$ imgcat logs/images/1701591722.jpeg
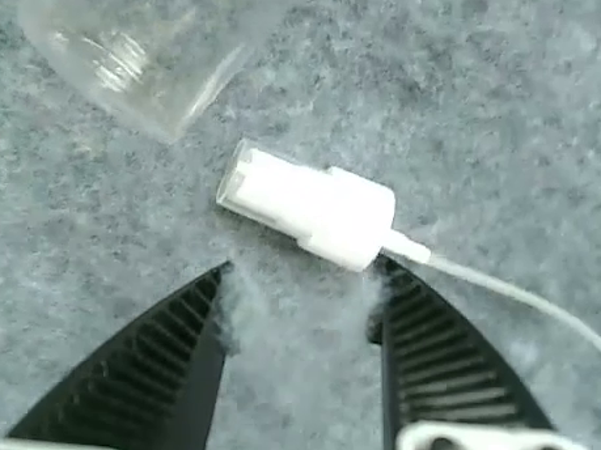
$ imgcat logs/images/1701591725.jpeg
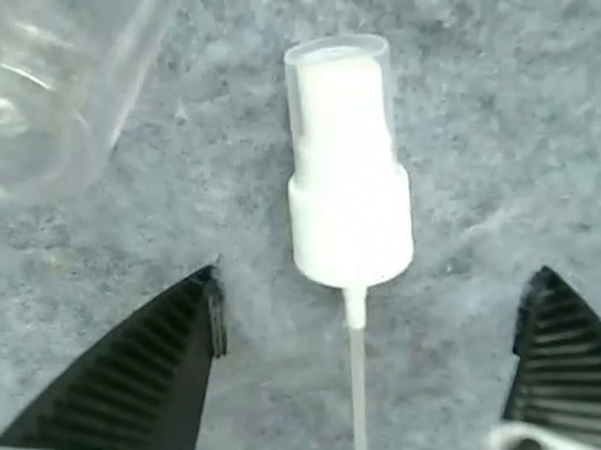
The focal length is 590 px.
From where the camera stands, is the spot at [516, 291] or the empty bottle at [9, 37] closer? the empty bottle at [9, 37]
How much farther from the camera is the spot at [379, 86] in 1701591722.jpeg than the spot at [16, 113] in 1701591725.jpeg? 1.5 inches
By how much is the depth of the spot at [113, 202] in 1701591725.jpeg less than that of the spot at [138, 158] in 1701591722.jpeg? 1.0 inches
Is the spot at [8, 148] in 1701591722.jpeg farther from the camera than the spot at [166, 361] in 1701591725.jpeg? yes
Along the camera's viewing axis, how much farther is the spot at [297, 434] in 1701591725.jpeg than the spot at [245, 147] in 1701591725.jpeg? ~1.7 inches
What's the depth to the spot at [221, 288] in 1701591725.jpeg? ~5.3 inches
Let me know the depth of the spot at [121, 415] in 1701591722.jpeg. ~3.6 inches
